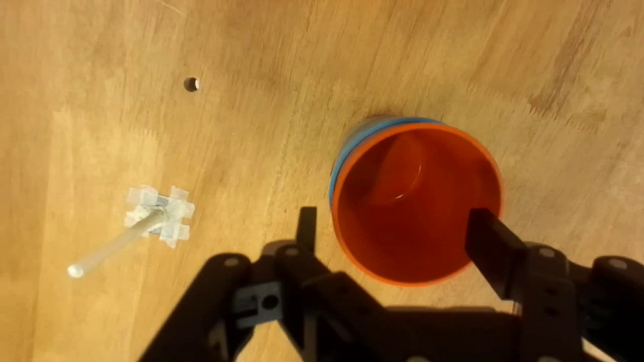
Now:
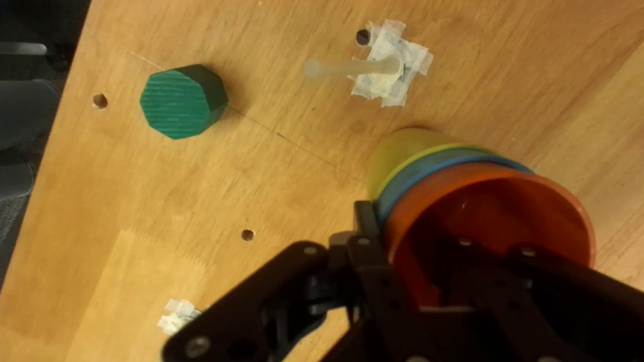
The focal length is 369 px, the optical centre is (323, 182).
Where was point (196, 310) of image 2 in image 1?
[161, 196]
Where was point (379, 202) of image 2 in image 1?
moved
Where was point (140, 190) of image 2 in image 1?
[62, 55]
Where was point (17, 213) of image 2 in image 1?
hidden
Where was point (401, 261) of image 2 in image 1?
moved
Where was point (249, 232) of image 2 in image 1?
[192, 80]
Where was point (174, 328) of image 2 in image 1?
[142, 221]
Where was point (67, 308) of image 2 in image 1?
[23, 228]
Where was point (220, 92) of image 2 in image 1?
out of view
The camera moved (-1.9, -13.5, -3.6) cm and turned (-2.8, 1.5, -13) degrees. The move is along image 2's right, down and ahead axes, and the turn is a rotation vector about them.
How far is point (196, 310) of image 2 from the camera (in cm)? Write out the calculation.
Match in image 1: (161, 196)
Lens distortion: small
Without the rotation = (161, 196) rotated by (2.8, -1.5, 13) degrees = (152, 140)
Shift in y = 140 - 310 = -170 px
Pixels from centre = 140 - 182 = -42 px
Depth = (focal length * move down - pixels from centre * move ahead) / shift = (369 * (-13.5) - (-42) * (-3.6)) / (-170) = (-4981.5 - 151.2) / (-170) = -5132.7 / (-170) = 30.2 cm
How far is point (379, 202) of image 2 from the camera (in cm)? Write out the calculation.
Match in image 1: it moved, so can't triangulate
Estimated depth ~ 16.3 cm
